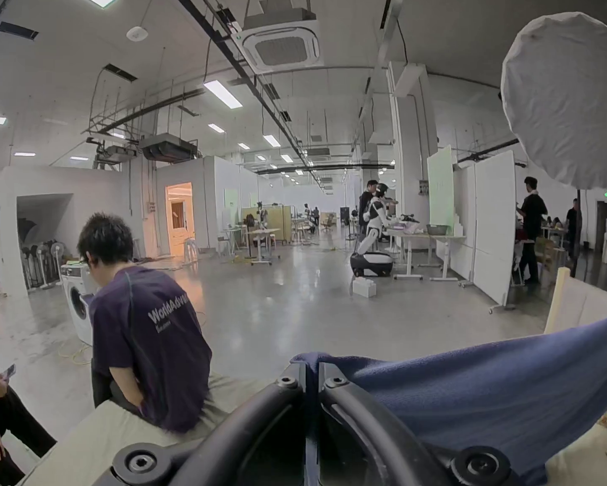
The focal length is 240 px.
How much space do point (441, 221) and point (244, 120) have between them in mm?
6024

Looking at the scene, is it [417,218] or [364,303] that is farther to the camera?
[417,218]

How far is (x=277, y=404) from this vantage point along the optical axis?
0.230 feet

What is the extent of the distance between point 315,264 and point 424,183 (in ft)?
10.670

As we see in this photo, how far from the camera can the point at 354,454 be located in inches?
2.22

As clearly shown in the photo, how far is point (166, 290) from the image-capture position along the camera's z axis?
648mm

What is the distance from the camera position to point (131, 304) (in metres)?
0.489

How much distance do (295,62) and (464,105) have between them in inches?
213.90

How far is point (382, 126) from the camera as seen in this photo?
20.440 ft

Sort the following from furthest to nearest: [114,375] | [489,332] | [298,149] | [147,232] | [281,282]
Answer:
1. [298,149]
2. [147,232]
3. [281,282]
4. [489,332]
5. [114,375]

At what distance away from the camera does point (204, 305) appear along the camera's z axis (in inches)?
119.83

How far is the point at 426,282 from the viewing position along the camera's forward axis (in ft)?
11.022

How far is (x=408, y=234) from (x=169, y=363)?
3.710 metres

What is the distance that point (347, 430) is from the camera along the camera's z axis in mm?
61

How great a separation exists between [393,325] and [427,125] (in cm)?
521.5

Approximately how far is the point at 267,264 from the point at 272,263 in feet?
0.397

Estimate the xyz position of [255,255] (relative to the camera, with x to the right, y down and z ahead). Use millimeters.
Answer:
(-1220, 308, 5933)

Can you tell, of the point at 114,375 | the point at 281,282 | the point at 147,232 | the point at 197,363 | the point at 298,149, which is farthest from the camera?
the point at 298,149

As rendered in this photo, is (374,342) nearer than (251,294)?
Yes

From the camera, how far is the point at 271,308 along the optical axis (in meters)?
2.852

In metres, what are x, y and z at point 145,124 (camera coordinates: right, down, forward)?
(-4.540, -3.473, 5.431)

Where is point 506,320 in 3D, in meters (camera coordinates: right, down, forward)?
(2.124, 0.773, 1.816)
